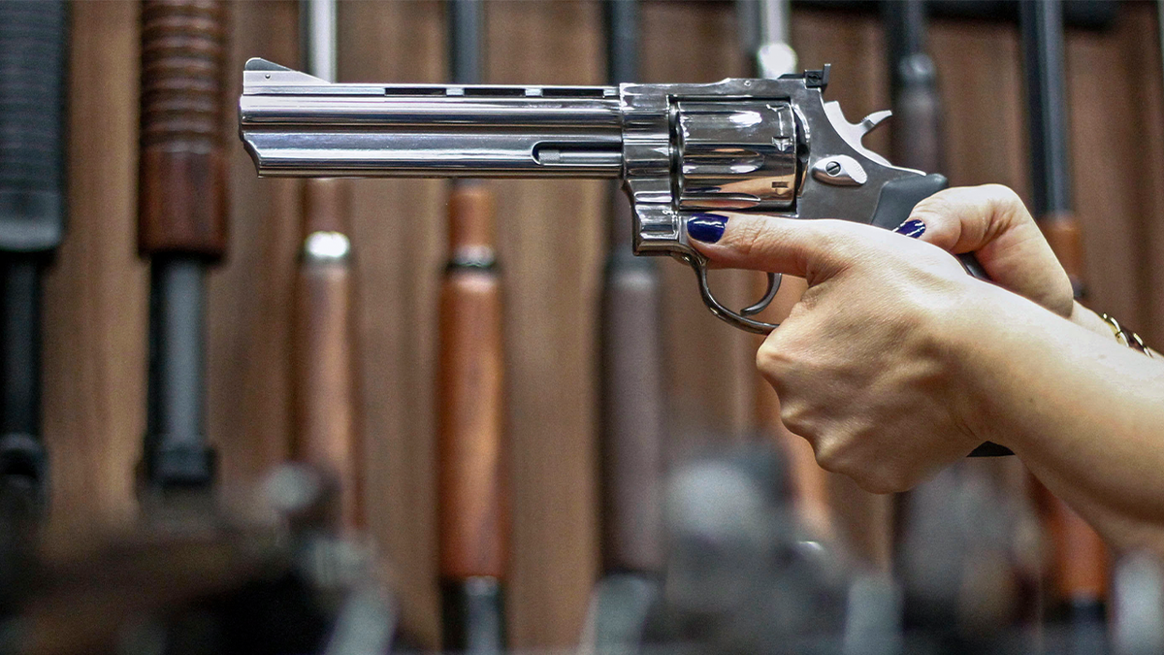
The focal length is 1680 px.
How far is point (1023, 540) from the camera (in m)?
0.882
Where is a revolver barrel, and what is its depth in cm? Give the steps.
Position in the image: (427, 129)
Endpoints: (242, 122), (619, 137)
Size in the image = sqrt((619 - 242)**2 + (137 - 122)**2) = 377 px
Actual size ~ 13.4 cm
Distance = focal length * actual size / size in the image = 1680 * 13.4 / 377 = 59.7 cm
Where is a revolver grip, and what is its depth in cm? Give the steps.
Position in the image: (897, 214)
Endpoints: (902, 180), (1005, 455)
Size in the image = sqrt((1005 - 902)**2 + (455 - 180)**2) = 294 px
Actual size ~ 10.3 cm
Distance = focal length * actual size / size in the image = 1680 * 10.3 / 294 = 58.9 cm
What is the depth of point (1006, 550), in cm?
87.5
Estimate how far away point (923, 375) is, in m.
0.536
